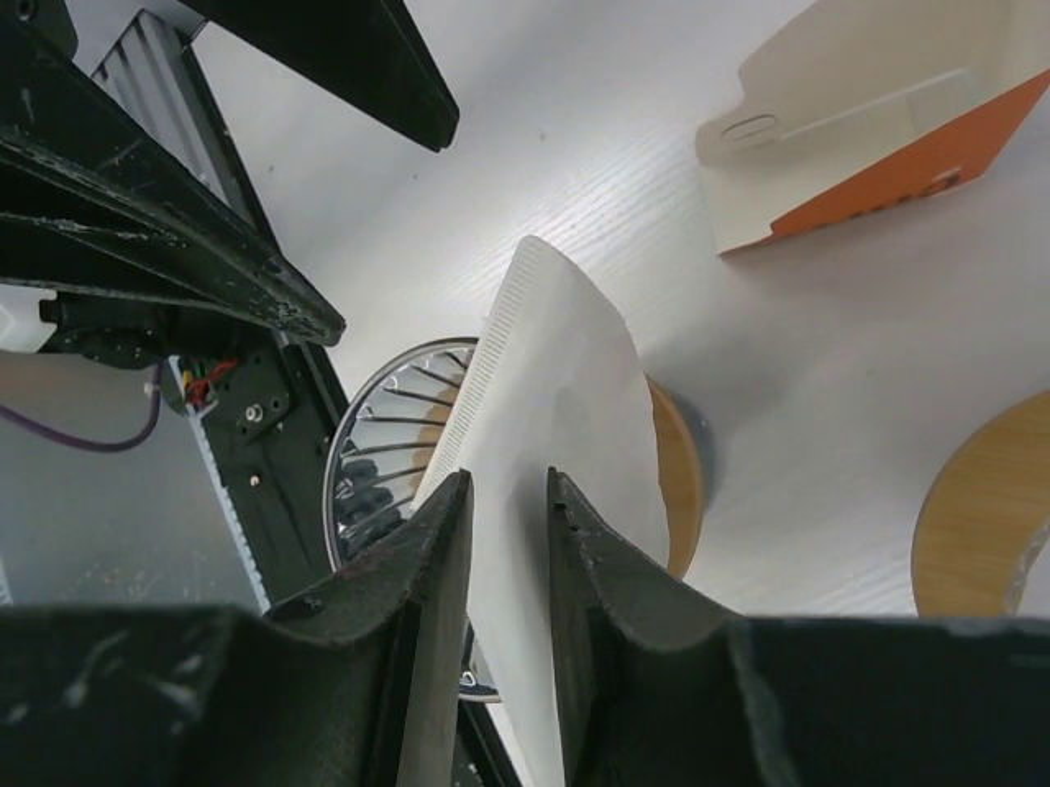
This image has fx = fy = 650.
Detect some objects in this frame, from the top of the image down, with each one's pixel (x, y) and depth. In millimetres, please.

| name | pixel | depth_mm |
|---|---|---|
| orange cardboard box | [852, 109] | 320 |
| metal wire basket | [386, 440] | 224 |
| brown tape roll | [681, 481] | 220 |
| brown tape roll | [980, 518] | 178 |

